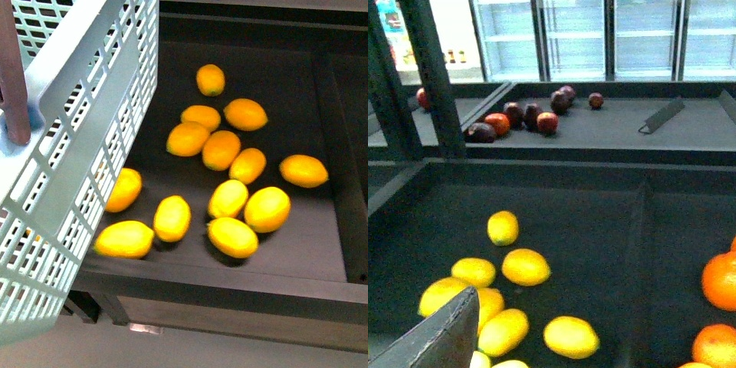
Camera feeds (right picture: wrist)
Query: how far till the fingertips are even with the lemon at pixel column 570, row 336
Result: 11.1 inches
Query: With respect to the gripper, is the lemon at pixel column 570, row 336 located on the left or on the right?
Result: left
